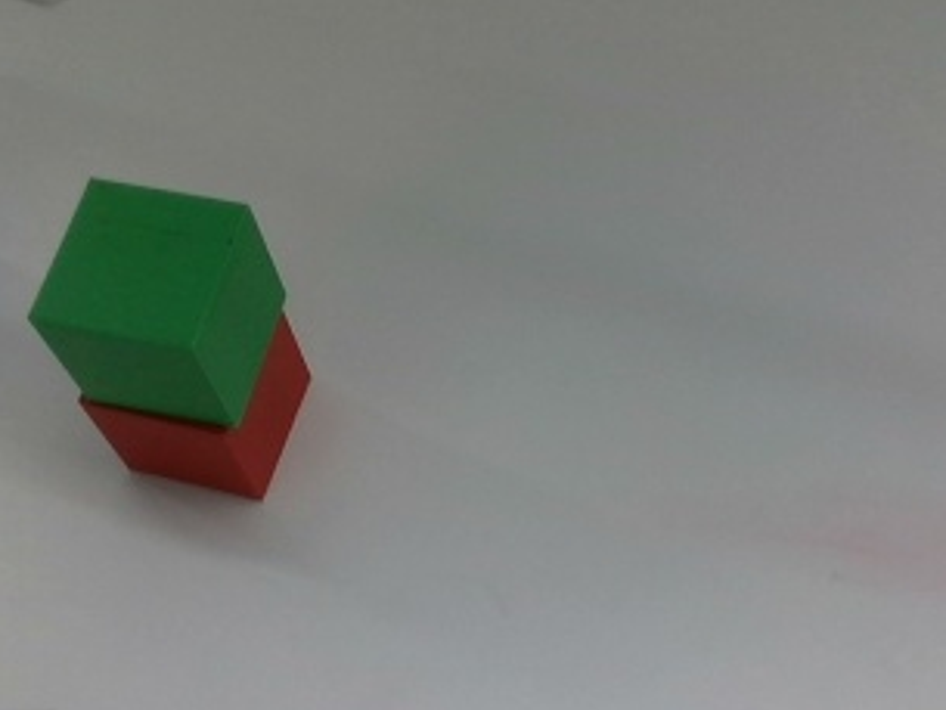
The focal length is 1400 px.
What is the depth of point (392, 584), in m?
0.45
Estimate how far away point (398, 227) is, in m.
0.52
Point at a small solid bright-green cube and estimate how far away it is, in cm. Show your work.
Pixel: (159, 302)
Edge pixels: (46, 278), (274, 323)
Size in the image = sqrt((274 - 46)**2 + (323 - 278)**2) = 232 px
Real size ~ 6.9 cm
Depth = focal length * real size / size in the image = 1400 * 6.9 / 232 = 41.6 cm
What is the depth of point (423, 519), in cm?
46.2
